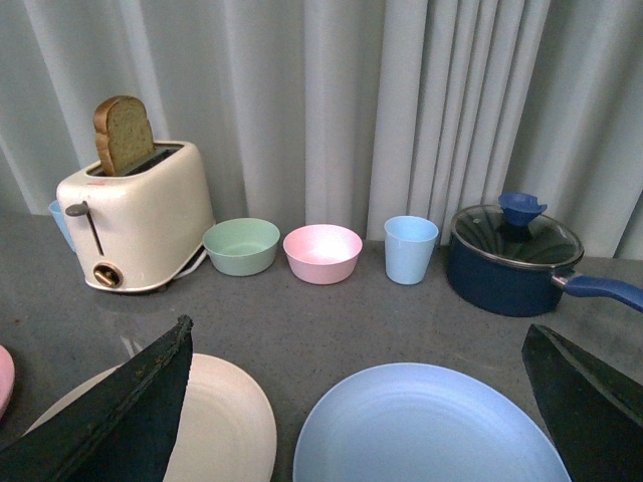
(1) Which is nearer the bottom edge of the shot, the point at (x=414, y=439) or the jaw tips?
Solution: the point at (x=414, y=439)
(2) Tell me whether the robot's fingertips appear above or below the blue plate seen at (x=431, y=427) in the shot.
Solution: above
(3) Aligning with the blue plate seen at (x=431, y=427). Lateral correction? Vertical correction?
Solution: right by 9.6 centimetres, down by 27.1 centimetres
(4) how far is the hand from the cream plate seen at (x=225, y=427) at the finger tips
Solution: roughly 32.1 centimetres
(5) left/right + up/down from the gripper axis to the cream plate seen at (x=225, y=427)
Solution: left by 9.8 centimetres, down by 26.1 centimetres
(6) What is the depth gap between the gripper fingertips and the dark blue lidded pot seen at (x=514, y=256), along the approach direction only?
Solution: roughly 34.0 centimetres
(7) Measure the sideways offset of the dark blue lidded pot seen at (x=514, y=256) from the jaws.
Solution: right by 22.6 centimetres
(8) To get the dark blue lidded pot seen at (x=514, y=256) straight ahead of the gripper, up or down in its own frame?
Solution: down
